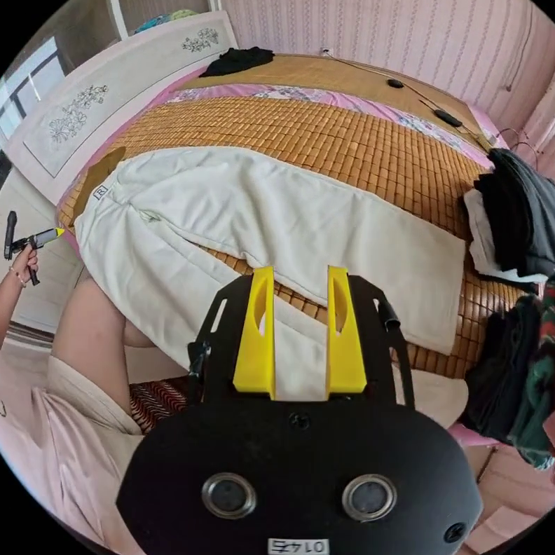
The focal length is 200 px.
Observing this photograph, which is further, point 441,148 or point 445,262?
point 441,148

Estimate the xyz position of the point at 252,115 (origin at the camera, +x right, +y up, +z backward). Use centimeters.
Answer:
(-9.8, 52.6, -51.3)

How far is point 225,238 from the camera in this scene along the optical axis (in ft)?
1.124

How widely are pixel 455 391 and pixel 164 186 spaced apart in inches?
29.42

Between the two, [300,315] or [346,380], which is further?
[300,315]

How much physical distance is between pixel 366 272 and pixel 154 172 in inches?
23.18

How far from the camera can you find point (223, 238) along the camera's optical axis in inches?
13.52

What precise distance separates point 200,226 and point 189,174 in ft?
0.580

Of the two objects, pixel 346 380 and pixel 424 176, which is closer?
pixel 346 380

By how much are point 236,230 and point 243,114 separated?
48.9 centimetres

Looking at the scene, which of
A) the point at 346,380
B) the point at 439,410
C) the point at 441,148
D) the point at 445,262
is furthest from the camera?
the point at 441,148

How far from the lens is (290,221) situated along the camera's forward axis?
1.135ft

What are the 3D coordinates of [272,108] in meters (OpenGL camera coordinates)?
(-0.036, 0.571, -0.521)

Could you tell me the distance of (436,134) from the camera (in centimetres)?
42.7

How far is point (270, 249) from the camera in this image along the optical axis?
1.059 feet

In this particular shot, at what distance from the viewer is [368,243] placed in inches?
12.36

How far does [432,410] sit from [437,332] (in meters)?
0.131

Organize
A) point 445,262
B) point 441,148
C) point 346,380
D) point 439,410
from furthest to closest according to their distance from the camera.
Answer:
point 441,148, point 445,262, point 439,410, point 346,380

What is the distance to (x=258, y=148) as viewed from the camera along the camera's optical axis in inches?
17.40

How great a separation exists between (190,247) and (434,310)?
0.443 metres

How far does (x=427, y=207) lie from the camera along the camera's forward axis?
33.0 cm

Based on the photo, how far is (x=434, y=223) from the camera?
12.44 inches

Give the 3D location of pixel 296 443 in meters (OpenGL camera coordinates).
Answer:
(0.004, -0.043, -0.041)
